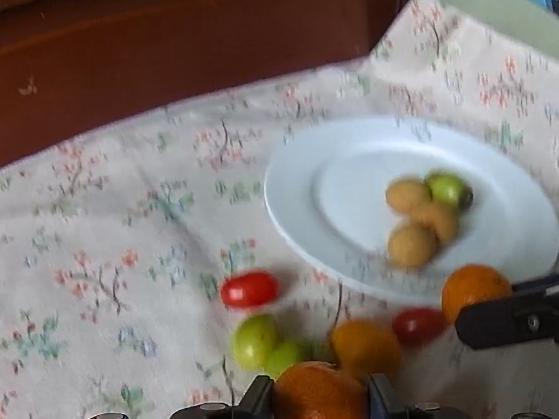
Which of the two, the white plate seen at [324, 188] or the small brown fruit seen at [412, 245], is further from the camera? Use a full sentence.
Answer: Of the two, the white plate seen at [324, 188] and the small brown fruit seen at [412, 245], the farther is the white plate.
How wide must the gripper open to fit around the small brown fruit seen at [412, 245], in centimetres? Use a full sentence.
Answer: Measured across, the small brown fruit seen at [412, 245] comes to 3.0 centimetres.
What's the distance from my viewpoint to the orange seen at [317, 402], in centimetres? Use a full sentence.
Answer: The distance between the lens and the orange seen at [317, 402] is 13.7 centimetres.
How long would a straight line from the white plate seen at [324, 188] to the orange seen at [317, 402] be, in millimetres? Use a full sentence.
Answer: As the crow flies, the white plate seen at [324, 188] to the orange seen at [317, 402] is 209 millimetres.
